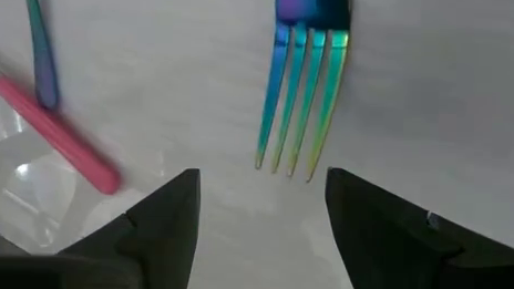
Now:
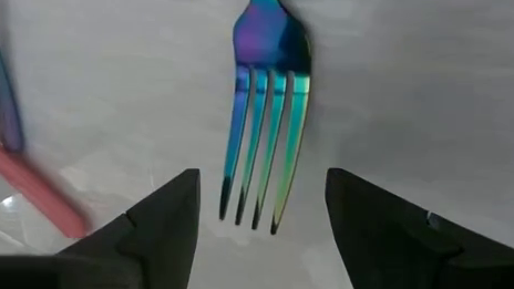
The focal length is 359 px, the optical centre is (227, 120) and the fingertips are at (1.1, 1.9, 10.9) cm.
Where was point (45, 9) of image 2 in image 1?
out of view
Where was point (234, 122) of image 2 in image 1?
[272, 78]
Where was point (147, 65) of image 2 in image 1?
[187, 25]
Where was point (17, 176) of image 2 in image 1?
[52, 132]
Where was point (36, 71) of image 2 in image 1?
[73, 27]
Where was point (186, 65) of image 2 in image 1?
[227, 25]
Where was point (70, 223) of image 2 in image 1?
[103, 178]
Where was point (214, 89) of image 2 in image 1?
[254, 49]
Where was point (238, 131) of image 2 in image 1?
[276, 87]
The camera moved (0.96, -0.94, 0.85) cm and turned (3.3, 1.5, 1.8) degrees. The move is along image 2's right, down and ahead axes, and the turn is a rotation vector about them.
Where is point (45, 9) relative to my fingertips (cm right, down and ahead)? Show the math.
Match in image 1: out of view, so can't triangulate
Depth ≈ 15.4 cm
Right of the camera = (x − centre x) × depth ÷ focal length = (45 − 227) × 15.4 ÷ 359 = -7.8 cm
Down from the camera = (y − centre y) × depth ÷ focal length = (9 − 120) × 15.4 ÷ 359 = -4.8 cm
Offset = (right, down, depth) − fingertips = (-7.8, -4.8, 15.4) − (1.1, 1.9, 10.9) = (-8.9, -6.7, 4.5) cm
Between the fingers? no
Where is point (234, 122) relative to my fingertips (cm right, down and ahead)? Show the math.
Match in image 1: (272, 78)
Lens distortion: small
Without the rotation = (272, 78) rotated by (-3.3, -1.5, -1.8) degrees = (261, 98)
Shift in x = 261 − 234 = 27 px
Pixels from centre = 261 − 227 = 34 px
Depth = (focal length × move right − pixels from centre × move ahead) ÷ shift = (359 × 0.96 − 34 × 0.85) ÷ 27 = (344.64 − 28.9) ÷ 27 = 315.74 ÷ 27 = 11.7 cm
Right of the camera = (x − centre x) × depth ÷ focal length = (234 − 227) × 11.7 ÷ 359 = 0.2 cm
Down from the camera = (y − centre y) × depth ÷ focal length = (122 − 120) × 11.7 ÷ 359 = 0.1 cm
Offset = (right, down, depth) − fingertips = (0.2, 0.1, 11.7) − (1.1, 1.9, 10.9) = (-0.9, -1.8, 0.8) cm
Between the fingers? maybe
